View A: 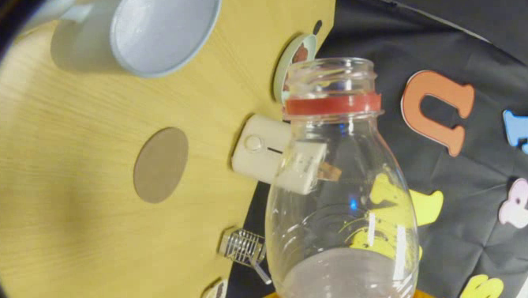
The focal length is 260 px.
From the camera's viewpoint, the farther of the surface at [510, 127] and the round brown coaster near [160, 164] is the surface at [510, 127].
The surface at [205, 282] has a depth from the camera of 52.1 centimeters.
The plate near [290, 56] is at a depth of 50.9 centimeters.
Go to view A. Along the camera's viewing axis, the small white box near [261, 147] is 46.2 centimeters out.
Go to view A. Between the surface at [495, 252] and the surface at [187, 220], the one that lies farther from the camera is the surface at [495, 252].
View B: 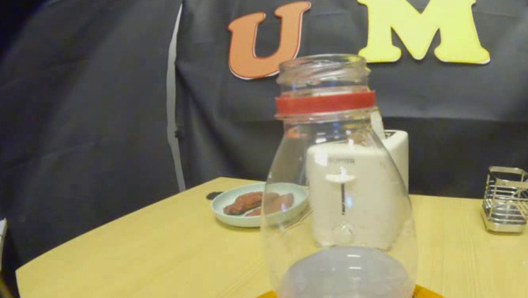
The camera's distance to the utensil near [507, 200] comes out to 24.6 centimeters.
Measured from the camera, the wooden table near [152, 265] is 35.3 centimeters away.
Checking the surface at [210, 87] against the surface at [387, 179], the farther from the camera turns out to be the surface at [210, 87].
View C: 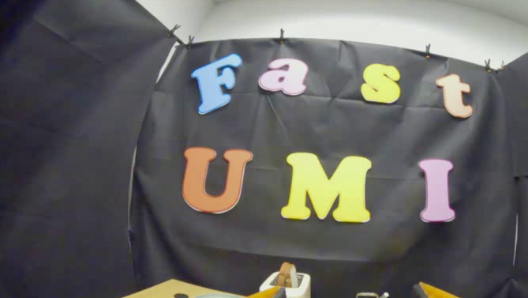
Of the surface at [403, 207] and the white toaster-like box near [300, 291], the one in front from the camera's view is the white toaster-like box near [300, 291].
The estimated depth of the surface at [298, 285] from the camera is 63.1 centimeters.
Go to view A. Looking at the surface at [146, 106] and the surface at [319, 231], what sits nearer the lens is the surface at [319, 231].
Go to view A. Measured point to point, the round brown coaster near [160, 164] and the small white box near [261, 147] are 19.2 centimeters apart.
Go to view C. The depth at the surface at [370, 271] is 79.9 centimeters.
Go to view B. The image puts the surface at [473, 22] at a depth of 42.5 centimeters.
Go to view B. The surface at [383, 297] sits 7.5 centimeters from the camera.
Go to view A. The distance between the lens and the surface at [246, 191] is 62.3 centimeters.
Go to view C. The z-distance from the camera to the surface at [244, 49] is 144.6 centimeters.
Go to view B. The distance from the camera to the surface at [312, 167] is 8.3 centimeters.
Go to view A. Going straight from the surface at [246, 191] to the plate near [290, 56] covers 36.7 centimeters.
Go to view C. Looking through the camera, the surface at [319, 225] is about 92.7 centimeters away.
